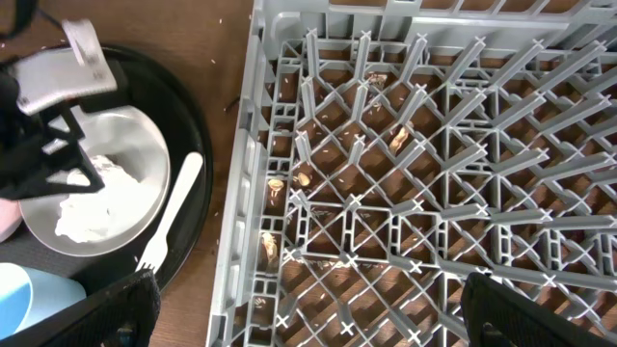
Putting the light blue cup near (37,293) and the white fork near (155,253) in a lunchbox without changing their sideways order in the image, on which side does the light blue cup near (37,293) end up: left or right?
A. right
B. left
B
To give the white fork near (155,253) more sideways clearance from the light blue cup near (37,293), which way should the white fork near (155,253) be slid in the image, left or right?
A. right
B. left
A
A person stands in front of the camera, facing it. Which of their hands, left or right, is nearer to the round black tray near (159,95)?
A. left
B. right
B
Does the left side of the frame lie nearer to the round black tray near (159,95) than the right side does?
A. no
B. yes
B
